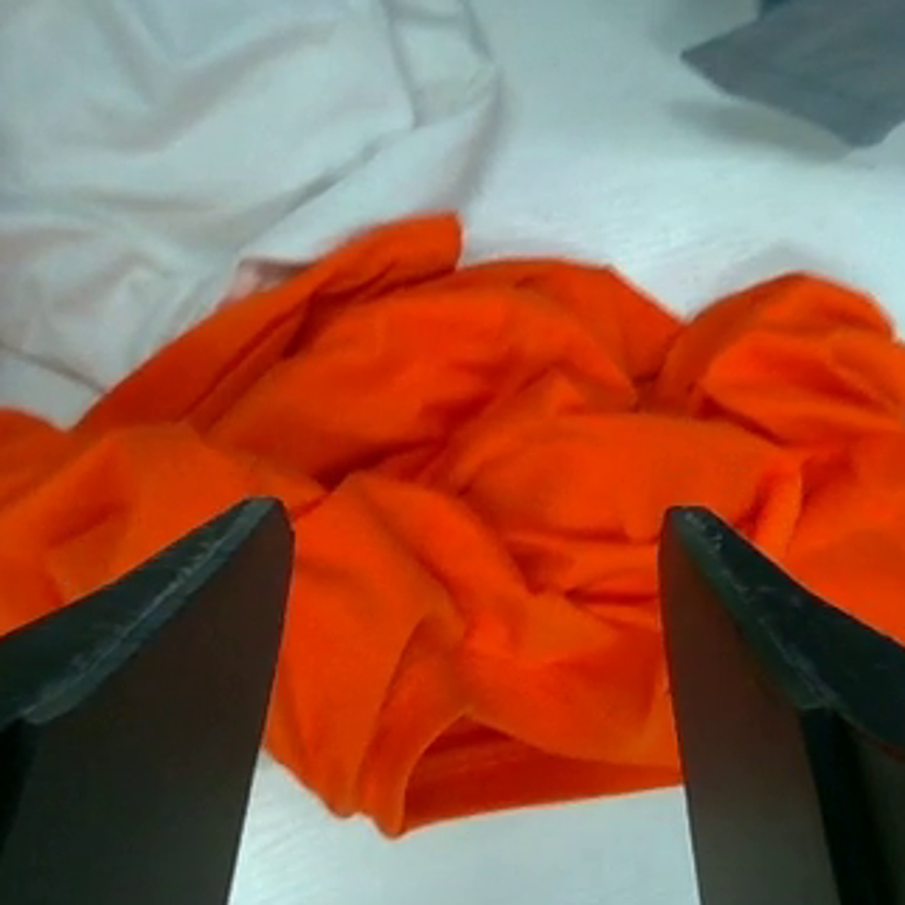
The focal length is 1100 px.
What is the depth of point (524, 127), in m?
0.42
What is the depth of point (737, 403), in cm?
39.9
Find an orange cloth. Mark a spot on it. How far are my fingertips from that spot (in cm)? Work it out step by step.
Where the fingertips would meet: at (468, 524), depth ≈ 14.9 cm
Orange cloth: at (479, 437), depth ≈ 35.7 cm
Forward = object depth − fingertip depth = 35.7 − 14.9 = 20.8 cm
Right of the fingertips ≈ -0.4 cm
Down from the fingertips ≈ -0.5 cm
Straight-line distance = √(forward² + right² + down²) = √(20.8² + (-0.4)² + (-0.5)²) = 20.8 cm
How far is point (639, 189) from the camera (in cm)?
43.7
